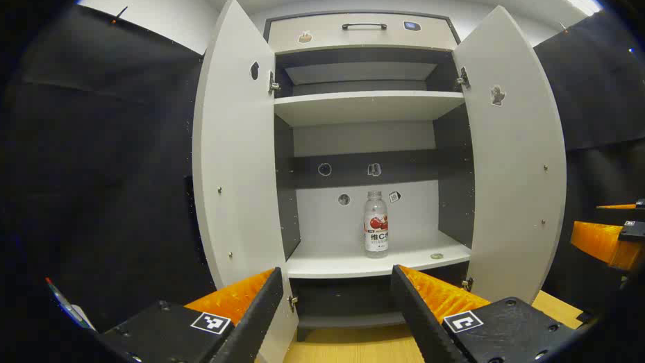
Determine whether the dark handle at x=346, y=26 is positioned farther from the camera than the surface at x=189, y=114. No
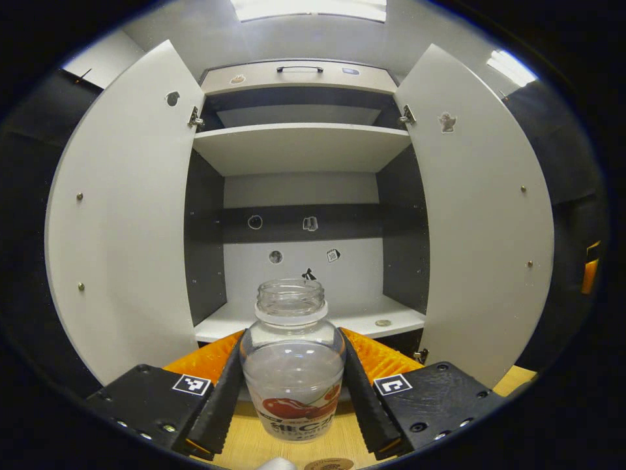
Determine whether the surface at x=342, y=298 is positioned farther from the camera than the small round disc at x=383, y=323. Yes
